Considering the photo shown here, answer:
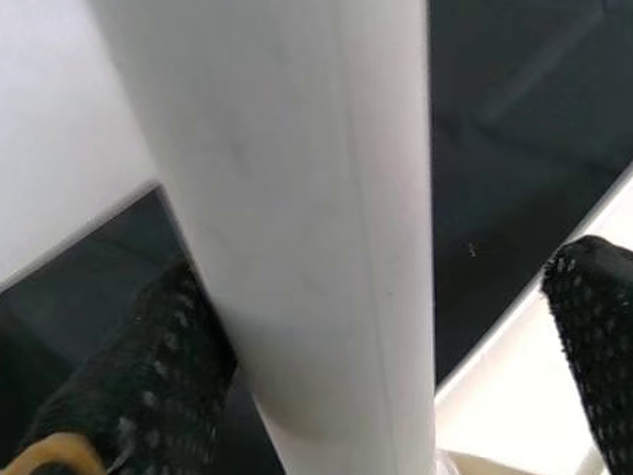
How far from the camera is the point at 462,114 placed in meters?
0.373

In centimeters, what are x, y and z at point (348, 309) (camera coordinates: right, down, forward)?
(0.4, 1.0, 7.2)

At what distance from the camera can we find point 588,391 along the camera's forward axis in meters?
0.081

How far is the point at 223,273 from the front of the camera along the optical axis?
0.072 m

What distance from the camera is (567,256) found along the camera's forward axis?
9.0 centimetres

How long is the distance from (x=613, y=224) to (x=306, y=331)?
0.248 metres

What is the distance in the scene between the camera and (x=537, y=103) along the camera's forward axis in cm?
36.9

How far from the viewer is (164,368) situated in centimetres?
6.7

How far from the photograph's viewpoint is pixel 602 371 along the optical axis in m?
0.077

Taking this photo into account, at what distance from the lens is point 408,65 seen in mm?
61

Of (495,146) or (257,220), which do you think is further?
(495,146)

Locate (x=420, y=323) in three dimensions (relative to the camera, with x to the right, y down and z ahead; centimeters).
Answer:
(1.6, 1.3, 8.5)

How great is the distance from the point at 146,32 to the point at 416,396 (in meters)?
0.069

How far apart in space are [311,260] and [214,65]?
0.081 ft

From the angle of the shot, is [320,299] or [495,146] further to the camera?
[495,146]

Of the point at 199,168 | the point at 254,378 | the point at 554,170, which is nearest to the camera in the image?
the point at 199,168

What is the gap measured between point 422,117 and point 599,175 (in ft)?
0.908

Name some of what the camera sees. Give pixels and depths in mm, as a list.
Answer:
- leg (308, 205): 62 mm
